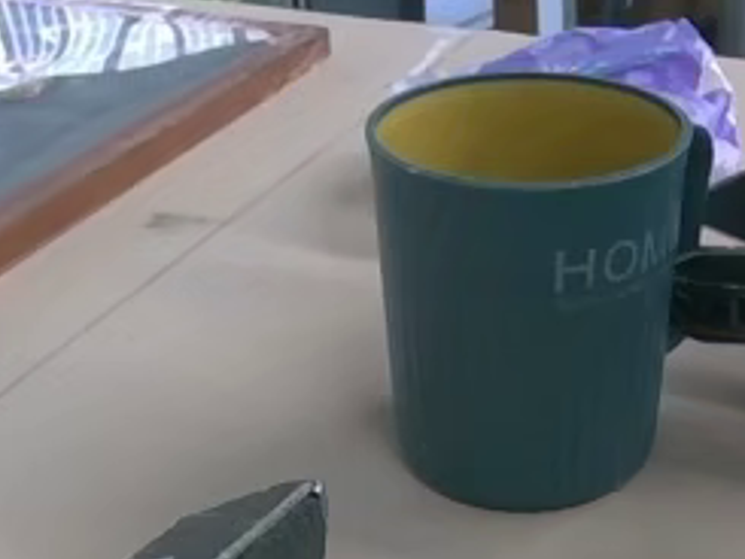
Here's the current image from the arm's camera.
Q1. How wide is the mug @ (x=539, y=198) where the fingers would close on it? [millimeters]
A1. 72 millimeters

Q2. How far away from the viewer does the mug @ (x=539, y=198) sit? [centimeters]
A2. 27.2 centimeters

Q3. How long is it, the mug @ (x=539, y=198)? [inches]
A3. 4.6 inches

